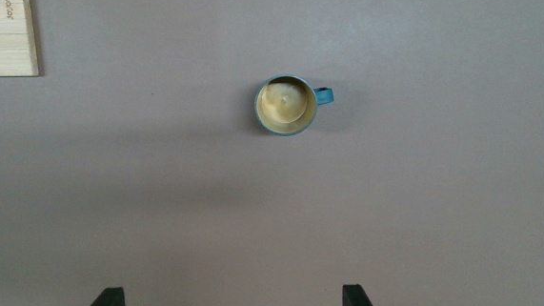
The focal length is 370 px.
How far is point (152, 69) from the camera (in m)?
0.588
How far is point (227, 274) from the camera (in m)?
0.665
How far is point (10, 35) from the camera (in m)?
0.572
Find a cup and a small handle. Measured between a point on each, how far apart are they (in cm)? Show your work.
Cup: at (287, 102), depth ≈ 58.2 cm
Small handle: at (325, 95), depth ≈ 55.5 cm
Difference in the image plane ≈ 5.6 cm
Depth difference = 58.2 - 55.5 = 2.7 cm
Total distance = √(difference in the image plane² + depth difference²) = √(5.6² + 2.7²) = 6.2 cm
